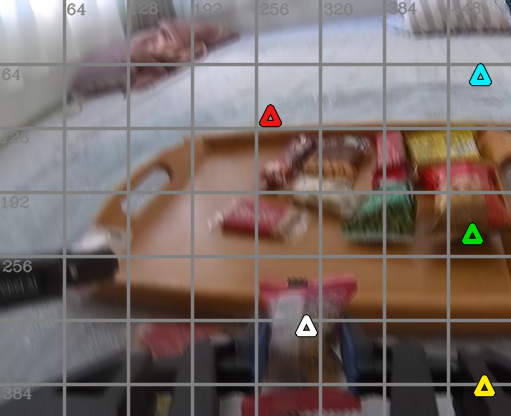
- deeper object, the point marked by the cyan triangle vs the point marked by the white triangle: point marked by the cyan triangle
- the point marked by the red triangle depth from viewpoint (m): 0.545
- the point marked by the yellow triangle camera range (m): 0.063
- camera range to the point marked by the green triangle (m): 0.216
